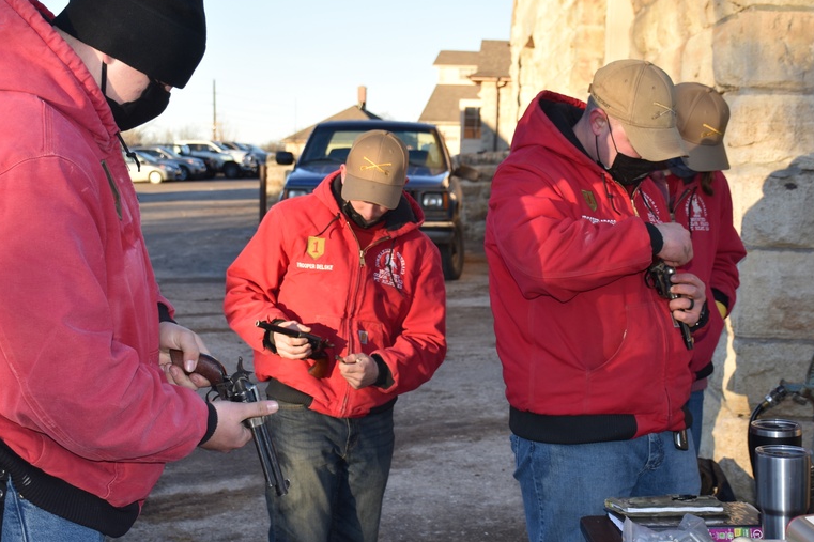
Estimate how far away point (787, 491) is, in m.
2.25
